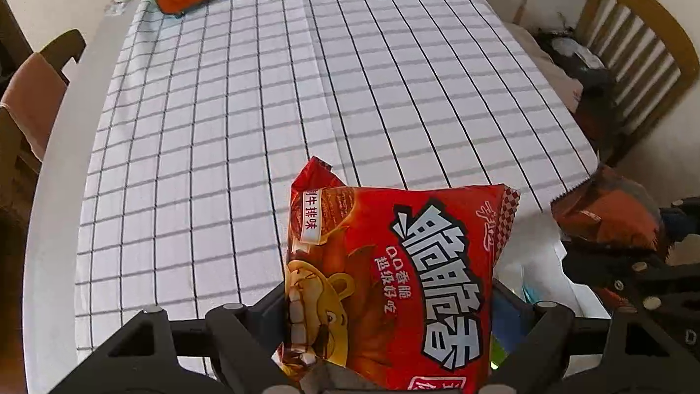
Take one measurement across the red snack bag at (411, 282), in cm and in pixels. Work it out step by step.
Actual span ≈ 7.5 cm
Edges: (285, 264), (490, 294)
Span in the image = sqrt((490 - 285)^2 + (294 - 264)^2) = 207 px
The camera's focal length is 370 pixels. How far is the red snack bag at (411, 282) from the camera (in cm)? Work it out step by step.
Depth = focal length * actual span / span in the image = 370 * 7.5 / 207 = 13.4 cm
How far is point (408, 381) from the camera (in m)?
0.119
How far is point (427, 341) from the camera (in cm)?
12.3
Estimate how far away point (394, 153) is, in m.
0.418
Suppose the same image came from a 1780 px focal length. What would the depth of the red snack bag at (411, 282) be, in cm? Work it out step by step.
Depth = focal length * actual span / span in the image = 1780 * 7.5 / 207 = 64.5 cm
